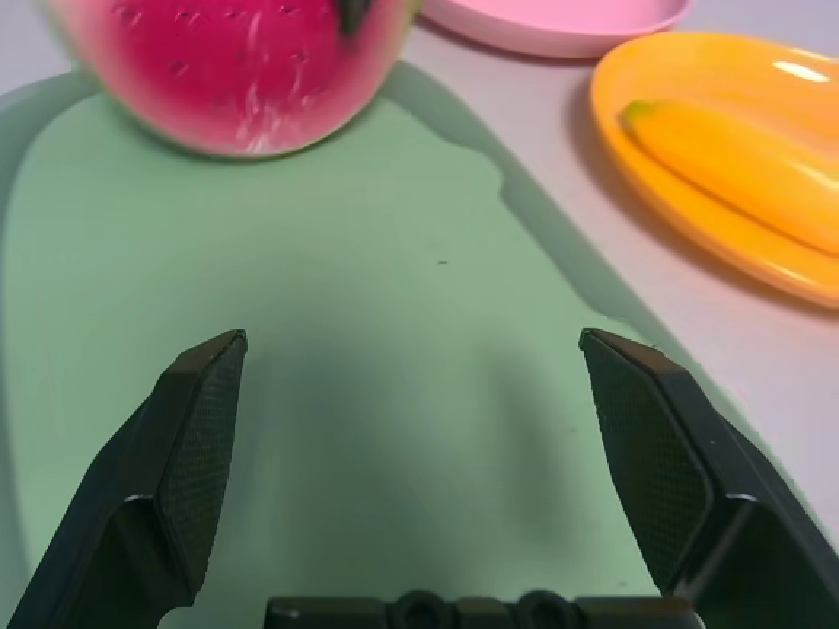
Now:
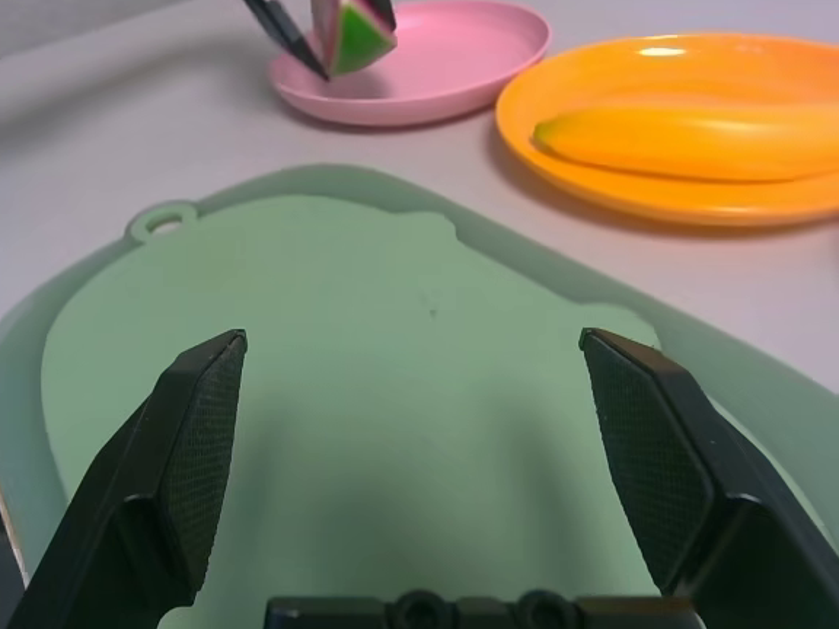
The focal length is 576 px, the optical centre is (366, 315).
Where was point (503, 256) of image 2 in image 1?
[537, 230]
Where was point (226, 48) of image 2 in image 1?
out of view
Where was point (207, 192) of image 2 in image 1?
hidden
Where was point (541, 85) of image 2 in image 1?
[655, 59]
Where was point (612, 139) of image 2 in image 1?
[703, 149]
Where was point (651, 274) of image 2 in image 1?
[678, 307]
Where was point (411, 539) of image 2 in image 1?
[328, 479]
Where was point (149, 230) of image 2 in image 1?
hidden
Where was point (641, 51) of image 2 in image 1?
[777, 62]
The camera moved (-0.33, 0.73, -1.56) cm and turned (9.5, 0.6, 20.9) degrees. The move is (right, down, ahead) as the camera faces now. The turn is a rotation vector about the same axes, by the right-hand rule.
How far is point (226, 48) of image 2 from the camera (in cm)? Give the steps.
Match in image 1: out of view, so can't triangulate
Depth ≈ 52.6 cm
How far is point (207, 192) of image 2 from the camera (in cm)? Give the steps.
Match in image 1: hidden, so can't triangulate
Depth ≈ 33.3 cm
